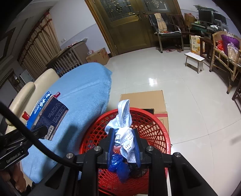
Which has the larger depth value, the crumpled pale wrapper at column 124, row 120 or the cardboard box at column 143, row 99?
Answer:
cardboard box
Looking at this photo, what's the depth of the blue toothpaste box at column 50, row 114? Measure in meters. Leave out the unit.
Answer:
0.130
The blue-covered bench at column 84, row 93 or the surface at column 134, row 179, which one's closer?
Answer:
surface at column 134, row 179
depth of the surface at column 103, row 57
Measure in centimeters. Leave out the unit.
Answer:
203.5
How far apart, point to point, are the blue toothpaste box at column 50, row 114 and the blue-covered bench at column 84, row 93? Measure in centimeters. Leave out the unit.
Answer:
20.0
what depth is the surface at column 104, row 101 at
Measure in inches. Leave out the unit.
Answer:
11.2
